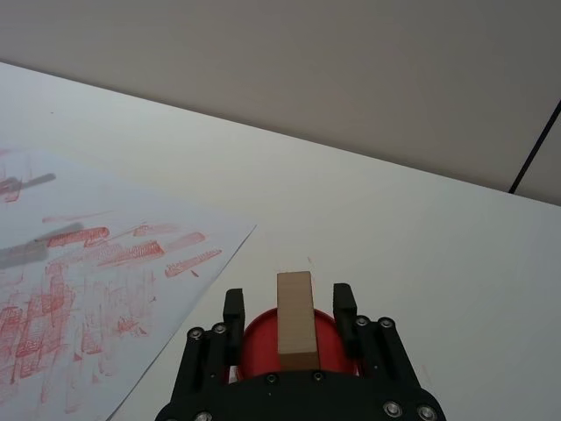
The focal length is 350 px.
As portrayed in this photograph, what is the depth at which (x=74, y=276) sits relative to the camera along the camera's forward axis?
0.769ft

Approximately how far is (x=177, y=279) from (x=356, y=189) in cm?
17.8

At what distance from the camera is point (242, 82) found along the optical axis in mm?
387

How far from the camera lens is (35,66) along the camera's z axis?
0.530 metres

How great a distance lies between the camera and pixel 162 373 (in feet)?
0.617

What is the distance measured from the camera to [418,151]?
0.344 meters

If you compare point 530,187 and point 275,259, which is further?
point 530,187

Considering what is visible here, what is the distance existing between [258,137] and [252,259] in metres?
0.181

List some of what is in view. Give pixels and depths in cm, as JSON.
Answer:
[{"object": "stamp", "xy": [295, 322], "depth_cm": 14.8}]

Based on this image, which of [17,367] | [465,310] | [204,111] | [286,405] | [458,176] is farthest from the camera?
[204,111]

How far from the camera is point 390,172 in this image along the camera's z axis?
1.122ft

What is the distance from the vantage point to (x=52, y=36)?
1.554ft

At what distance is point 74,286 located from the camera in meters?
0.229

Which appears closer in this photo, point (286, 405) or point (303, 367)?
point (286, 405)

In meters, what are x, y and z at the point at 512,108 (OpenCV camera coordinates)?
(0.194, -0.085, 0.285)

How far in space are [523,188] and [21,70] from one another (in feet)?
2.218

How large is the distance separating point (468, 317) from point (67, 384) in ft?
0.791

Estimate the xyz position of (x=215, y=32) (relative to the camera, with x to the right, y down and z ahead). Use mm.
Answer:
(-68, -190, 365)
